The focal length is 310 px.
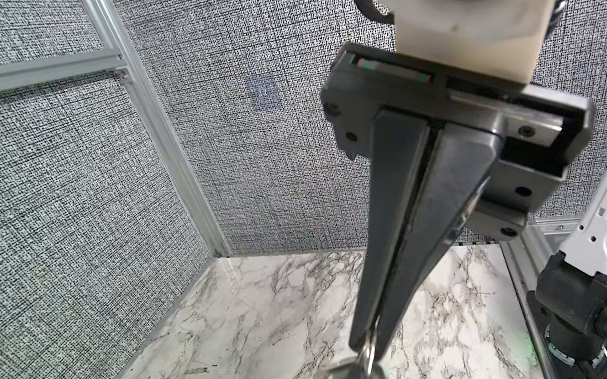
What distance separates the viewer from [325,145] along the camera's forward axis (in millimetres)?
682

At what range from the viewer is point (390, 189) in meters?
0.103

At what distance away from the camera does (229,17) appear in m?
0.631

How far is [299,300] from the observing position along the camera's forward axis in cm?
62.8

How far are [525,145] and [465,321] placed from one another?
0.453 meters

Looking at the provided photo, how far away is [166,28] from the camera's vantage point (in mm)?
684

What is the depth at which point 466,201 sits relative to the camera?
0.093m

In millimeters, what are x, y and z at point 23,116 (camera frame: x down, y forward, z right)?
(-103, 579, -424)

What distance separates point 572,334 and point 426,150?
16.41 inches

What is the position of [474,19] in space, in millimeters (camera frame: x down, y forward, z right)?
(-32, 58, 35)

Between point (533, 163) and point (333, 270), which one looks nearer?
point (533, 163)

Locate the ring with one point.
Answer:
[368, 355]

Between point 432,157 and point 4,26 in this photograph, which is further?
point 4,26

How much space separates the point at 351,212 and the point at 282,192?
0.177 meters

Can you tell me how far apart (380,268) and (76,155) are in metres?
0.692

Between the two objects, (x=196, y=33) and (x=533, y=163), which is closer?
(x=533, y=163)

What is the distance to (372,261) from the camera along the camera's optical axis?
0.101 m

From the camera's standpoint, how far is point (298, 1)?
1.884 ft
